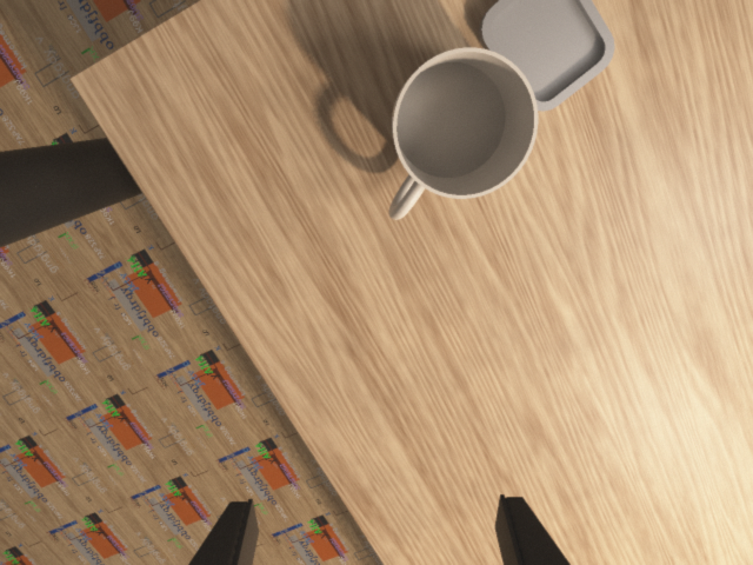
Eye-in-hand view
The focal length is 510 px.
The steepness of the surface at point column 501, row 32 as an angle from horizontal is 0°.
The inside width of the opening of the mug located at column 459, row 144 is 92 mm.
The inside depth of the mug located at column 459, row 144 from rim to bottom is 83 mm.
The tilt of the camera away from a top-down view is 20°.
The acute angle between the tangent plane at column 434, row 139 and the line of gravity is 90°.
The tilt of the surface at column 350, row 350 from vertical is 90°.
